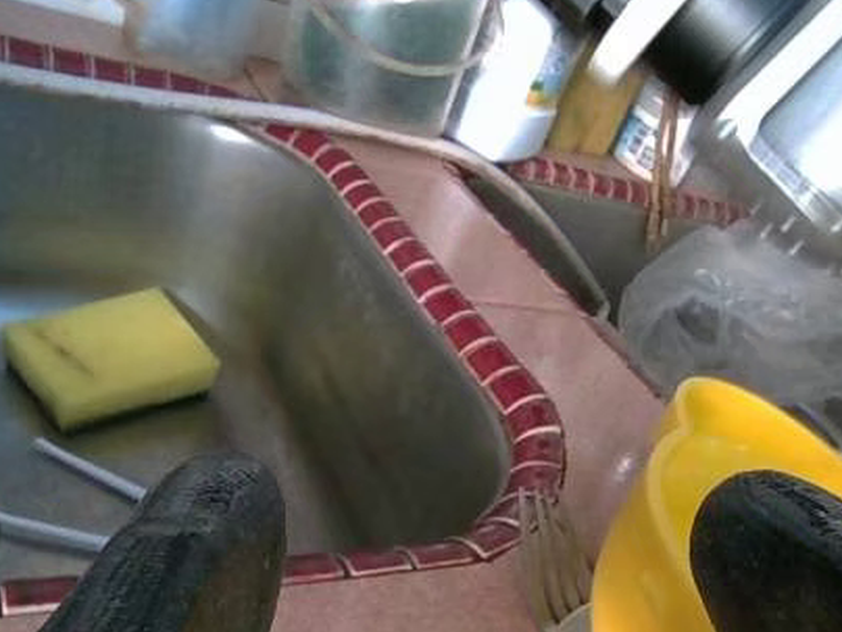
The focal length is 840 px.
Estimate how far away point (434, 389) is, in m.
0.348
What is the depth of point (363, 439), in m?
0.395
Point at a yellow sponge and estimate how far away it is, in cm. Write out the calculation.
Position in the image: (96, 361)
Edges: (24, 381), (195, 333)
Apparent span = √((195 - 24)² + (381 - 333)²) = 178 px
Actual span ≈ 9.1 cm
Distance from the camera = focal length × actual span / apparent span = 840 × 9.1 / 178 = 42.9 cm
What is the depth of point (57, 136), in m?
0.406
